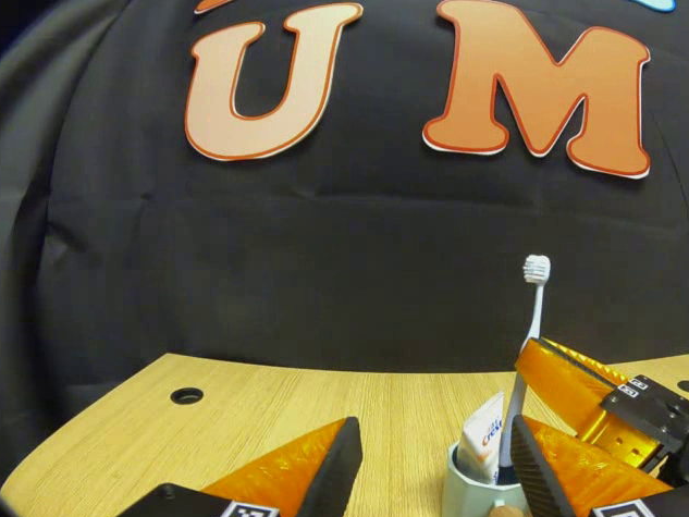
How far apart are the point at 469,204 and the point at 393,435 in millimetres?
385

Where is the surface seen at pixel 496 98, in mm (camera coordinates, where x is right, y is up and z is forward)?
(215, 289, 449)

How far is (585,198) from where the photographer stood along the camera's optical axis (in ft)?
1.467

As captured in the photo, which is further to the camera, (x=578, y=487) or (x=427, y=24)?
(x=427, y=24)

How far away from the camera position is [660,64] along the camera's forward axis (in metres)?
0.369

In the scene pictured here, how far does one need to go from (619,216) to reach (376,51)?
20.20 inches

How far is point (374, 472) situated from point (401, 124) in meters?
0.528

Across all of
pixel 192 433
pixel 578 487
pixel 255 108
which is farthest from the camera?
pixel 255 108

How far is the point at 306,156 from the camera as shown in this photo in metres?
0.532

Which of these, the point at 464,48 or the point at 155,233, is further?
the point at 155,233

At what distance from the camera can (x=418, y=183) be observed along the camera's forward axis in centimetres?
50.2

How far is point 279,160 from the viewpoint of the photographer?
1.777 feet

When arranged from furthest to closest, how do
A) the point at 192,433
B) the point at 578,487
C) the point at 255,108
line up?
the point at 255,108, the point at 192,433, the point at 578,487

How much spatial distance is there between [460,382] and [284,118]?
55.6 cm

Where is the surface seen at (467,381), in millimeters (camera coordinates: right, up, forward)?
(189, -224, 496)

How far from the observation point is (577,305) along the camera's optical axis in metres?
0.471

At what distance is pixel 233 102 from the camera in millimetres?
531

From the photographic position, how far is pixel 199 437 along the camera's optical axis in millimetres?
374

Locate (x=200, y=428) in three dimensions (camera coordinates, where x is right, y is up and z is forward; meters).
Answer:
(-0.212, -0.245, 0.393)

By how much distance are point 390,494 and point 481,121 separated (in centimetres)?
56.4

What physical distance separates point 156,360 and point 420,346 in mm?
525

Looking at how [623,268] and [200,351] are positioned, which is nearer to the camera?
[623,268]

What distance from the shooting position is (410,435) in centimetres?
37.1
